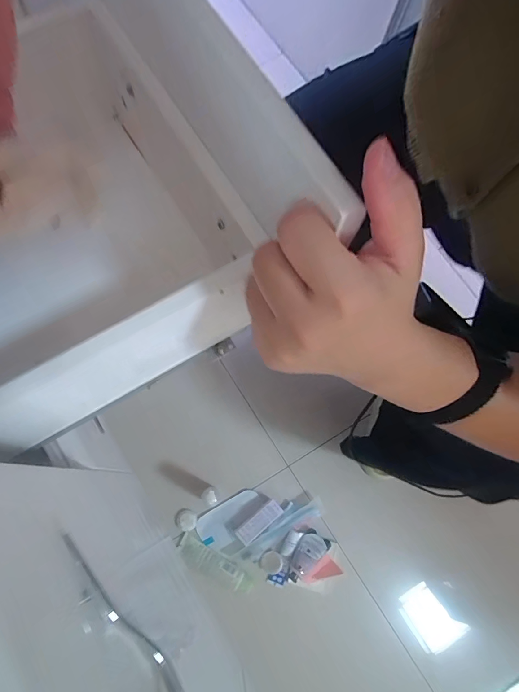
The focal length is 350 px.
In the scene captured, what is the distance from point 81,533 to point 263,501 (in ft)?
1.156

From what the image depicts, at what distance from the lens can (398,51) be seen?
0.482m

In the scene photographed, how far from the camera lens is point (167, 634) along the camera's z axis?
0.522 metres

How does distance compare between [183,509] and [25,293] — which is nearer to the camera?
[25,293]

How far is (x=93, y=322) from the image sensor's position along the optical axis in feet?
0.929

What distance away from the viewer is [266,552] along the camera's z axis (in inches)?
24.06

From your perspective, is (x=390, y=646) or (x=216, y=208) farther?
(x=390, y=646)

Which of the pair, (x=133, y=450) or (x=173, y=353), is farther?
(x=133, y=450)

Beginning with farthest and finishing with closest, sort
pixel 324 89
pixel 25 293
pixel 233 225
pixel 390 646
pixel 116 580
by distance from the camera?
pixel 390 646 → pixel 116 580 → pixel 324 89 → pixel 25 293 → pixel 233 225

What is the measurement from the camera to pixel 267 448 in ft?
2.328

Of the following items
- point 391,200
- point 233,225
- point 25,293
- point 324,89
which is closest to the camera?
point 391,200

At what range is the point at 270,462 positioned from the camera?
2.281 ft

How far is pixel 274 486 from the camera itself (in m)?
0.671

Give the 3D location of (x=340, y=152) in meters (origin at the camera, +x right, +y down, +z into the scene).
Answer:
(0.095, -0.226, 0.509)

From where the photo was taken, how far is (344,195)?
0.176m

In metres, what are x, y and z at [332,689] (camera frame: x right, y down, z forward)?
(0.188, 0.862, 0.730)

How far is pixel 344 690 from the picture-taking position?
2.369ft

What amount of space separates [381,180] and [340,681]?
1102mm

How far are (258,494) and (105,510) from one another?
0.302 m

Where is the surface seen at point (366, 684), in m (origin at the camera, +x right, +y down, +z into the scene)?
(0.268, 0.834, 0.729)

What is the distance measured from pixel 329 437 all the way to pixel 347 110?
521mm

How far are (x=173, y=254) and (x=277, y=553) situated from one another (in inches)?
22.92

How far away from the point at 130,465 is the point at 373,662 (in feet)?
2.707
